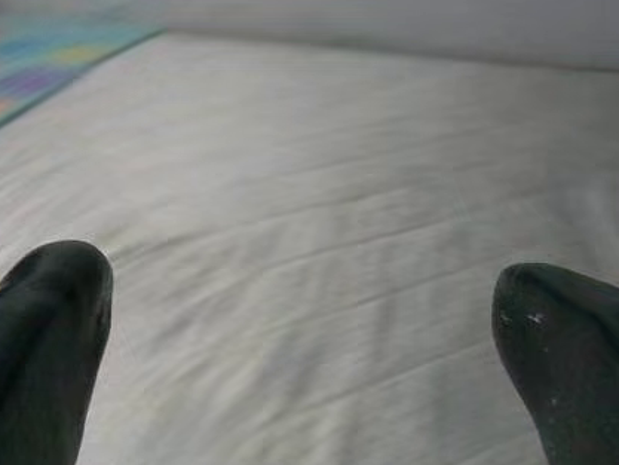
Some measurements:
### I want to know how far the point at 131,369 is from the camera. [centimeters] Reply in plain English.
The point at 131,369 appears at a camera distance of 49.3 centimeters.

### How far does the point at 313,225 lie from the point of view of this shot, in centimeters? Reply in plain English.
In camera coordinates, the point at 313,225 has a depth of 71.3 centimeters.

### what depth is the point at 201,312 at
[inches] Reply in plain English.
The distance from the camera to the point at 201,312 is 22.1 inches.

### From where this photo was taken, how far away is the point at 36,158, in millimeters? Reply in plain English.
The range from the camera to the point at 36,158 is 806 millimeters.

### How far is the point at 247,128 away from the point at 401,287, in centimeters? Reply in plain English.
The point at 247,128 and the point at 401,287 are 42.3 centimeters apart.

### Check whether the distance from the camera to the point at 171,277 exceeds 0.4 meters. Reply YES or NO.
YES

